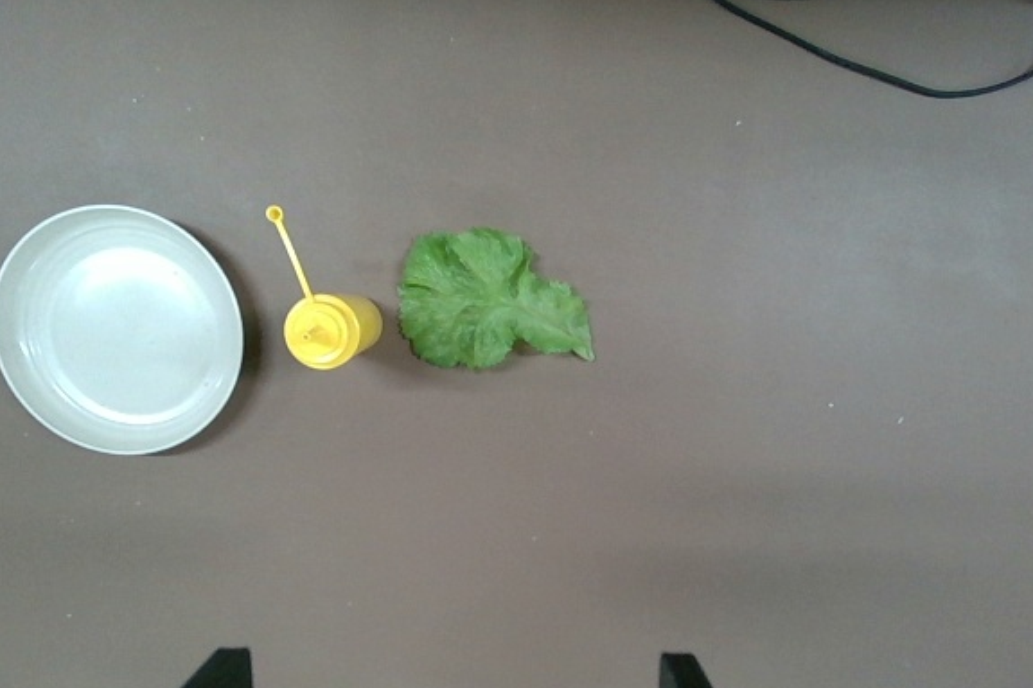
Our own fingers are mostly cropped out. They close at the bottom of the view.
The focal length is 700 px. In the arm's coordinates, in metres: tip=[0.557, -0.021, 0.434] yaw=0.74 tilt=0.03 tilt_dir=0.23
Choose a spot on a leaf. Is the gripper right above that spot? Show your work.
Leaf: pixel (484, 300)
Spot straight below the gripper: (478, 421)
Gap right in the picture ≈ 0.006 m
Gap up in the picture ≈ 0.101 m
Picture right, in the arm's axes = (cos(yaw), sin(yaw)) = (cos(0.74), sin(0.74)) = (0.738, 0.674)
Picture up, in the arm's axes = (-sin(yaw), cos(yaw)) = (-0.674, 0.738)
Move = gap right × picture right + gap up × picture up = 0.006 × (0.738, 0.674) + 0.101 × (-0.674, 0.738) = (-0.064, 0.079) m
New position = tip + move = (0.557, -0.021) + (-0.064, 0.079) = (0.493, 0.058) m
Distance to move = √((-0.064)² + 0.079²) = 0.102 m
Lined up (within 0.02 m)? 0.102 ≥ 0.02, so no
